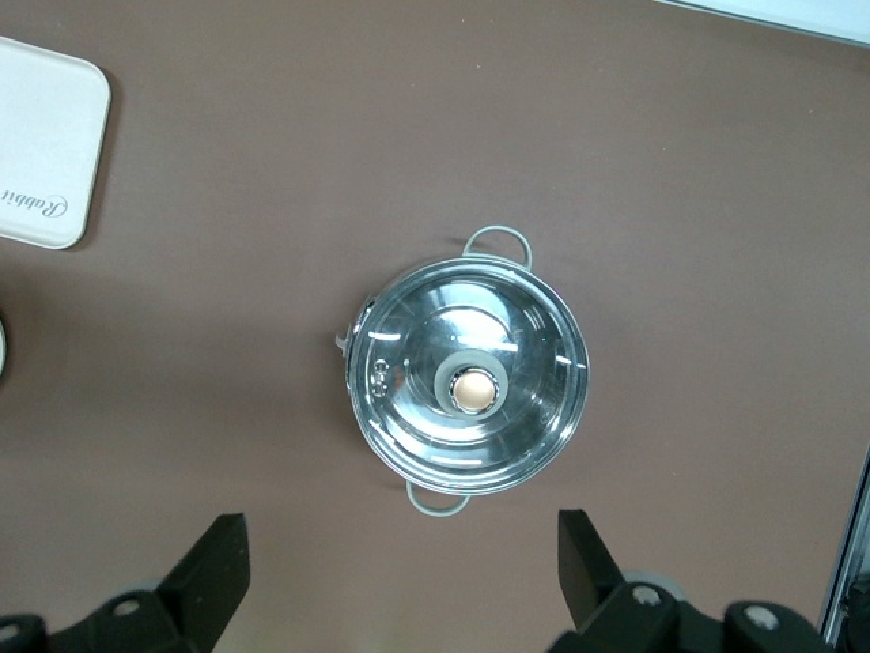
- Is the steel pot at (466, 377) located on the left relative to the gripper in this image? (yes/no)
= no
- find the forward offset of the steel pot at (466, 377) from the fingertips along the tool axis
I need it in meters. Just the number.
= 0.314
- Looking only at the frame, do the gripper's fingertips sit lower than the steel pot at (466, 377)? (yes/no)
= yes
